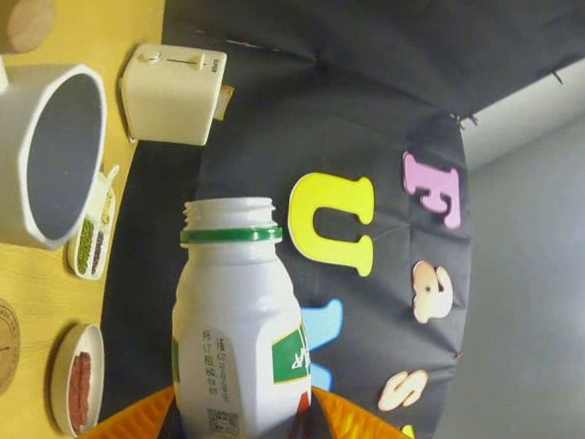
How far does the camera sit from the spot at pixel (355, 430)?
I'd say 9.0 cm.
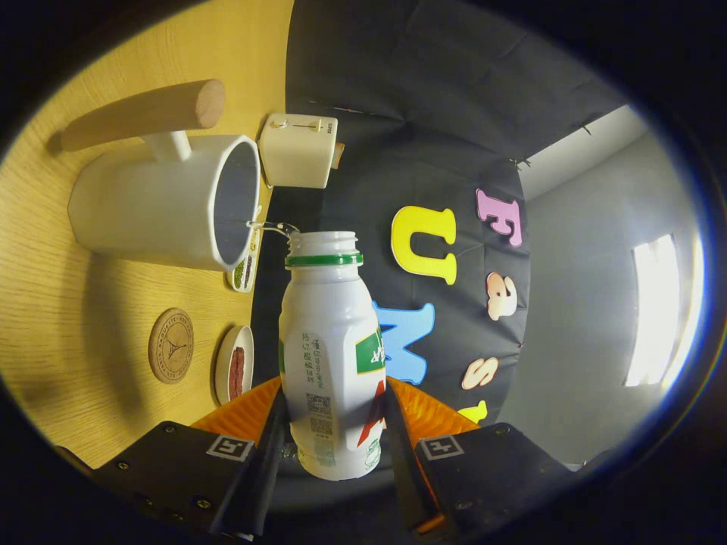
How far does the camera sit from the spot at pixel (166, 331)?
I'd say 16.5 cm.
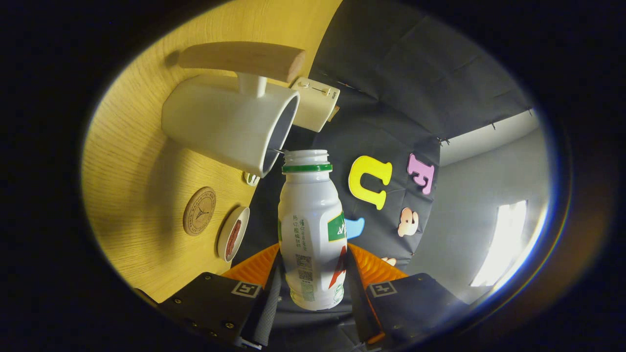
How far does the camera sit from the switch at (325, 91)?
I'd say 44.5 cm.
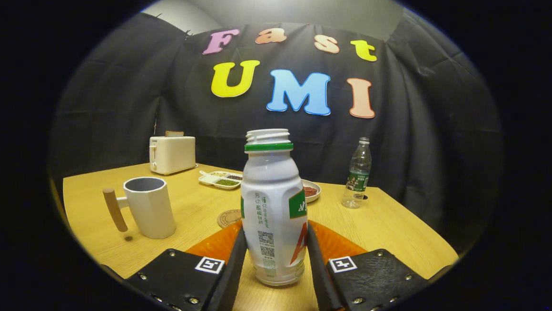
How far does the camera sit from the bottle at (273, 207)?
I'd say 9.8 cm.
